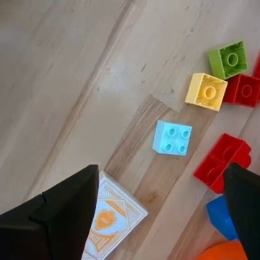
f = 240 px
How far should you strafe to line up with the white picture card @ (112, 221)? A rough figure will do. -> left 4 cm
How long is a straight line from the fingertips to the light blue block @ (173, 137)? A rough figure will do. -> 13 cm
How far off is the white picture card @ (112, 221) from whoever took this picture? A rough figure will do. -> 23 cm
